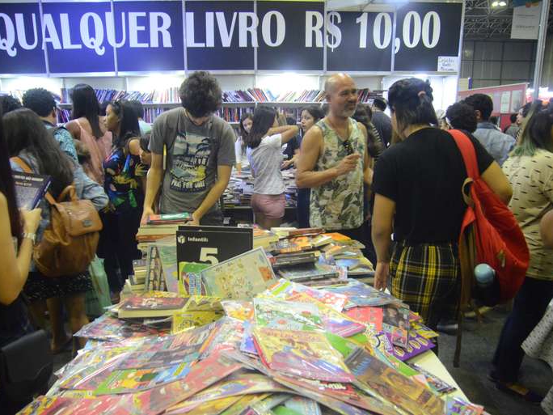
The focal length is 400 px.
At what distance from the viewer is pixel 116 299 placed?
3.29 meters

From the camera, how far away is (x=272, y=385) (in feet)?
2.52

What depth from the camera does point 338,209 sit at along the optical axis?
2435 mm

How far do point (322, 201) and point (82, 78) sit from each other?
17.5 ft

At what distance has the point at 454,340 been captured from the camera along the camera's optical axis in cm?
285

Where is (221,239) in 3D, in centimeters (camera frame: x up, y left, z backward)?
(-11, 20, -143)

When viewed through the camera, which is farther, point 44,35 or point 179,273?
point 44,35

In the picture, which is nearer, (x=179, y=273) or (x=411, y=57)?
(x=179, y=273)

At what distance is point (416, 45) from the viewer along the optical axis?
5.91m

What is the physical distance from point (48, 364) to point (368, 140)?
8.03ft

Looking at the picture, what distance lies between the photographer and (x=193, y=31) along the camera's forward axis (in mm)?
5675

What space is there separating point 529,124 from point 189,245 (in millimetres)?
1908

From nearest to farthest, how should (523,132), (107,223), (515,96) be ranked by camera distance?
(523,132) < (107,223) < (515,96)

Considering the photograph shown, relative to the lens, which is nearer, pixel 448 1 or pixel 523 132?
pixel 523 132

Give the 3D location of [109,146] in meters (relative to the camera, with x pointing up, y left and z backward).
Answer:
(0.53, 1.43, -3.43)

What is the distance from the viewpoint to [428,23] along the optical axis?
5795 mm

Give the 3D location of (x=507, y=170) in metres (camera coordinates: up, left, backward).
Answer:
(0.20, -1.26, -2.23)

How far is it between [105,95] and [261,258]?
5.60 meters

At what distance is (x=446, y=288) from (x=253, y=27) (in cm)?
510

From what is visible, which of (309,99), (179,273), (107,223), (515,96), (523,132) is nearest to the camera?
(179,273)

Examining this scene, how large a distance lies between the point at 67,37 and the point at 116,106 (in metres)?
3.45

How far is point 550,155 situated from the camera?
6.71ft

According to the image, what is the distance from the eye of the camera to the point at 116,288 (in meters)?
3.37
